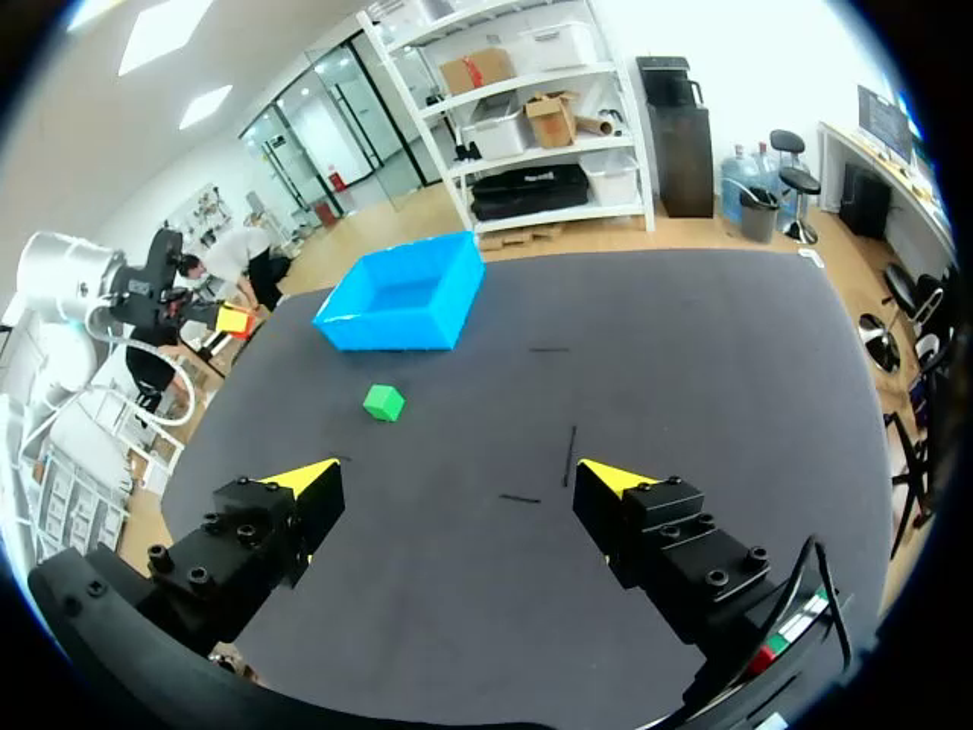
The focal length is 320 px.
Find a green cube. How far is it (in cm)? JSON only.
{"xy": [383, 399], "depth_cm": 35.1}
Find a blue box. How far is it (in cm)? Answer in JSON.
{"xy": [393, 326], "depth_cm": 39.4}
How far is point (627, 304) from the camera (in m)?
0.343
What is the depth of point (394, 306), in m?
0.521
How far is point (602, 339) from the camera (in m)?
0.325
